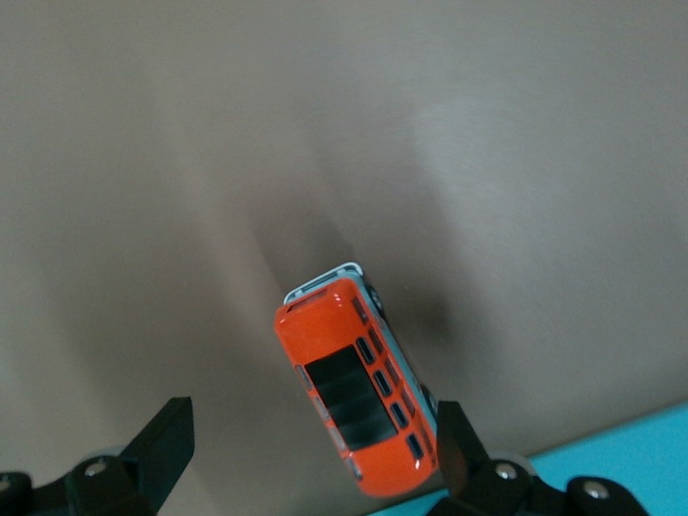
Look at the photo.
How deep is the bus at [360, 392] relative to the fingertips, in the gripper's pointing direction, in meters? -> The bus at [360, 392] is 0.022 m ahead.
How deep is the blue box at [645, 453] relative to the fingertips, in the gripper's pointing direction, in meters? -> The blue box at [645, 453] is 0.060 m ahead.
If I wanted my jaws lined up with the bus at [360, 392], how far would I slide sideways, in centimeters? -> 1.7 cm to the right, roughly.
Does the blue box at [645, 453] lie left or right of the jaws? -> From what I can see, right.
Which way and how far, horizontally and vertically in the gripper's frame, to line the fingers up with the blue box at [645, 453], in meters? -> The gripper should go 0.180 m to the right and 0.057 m down.
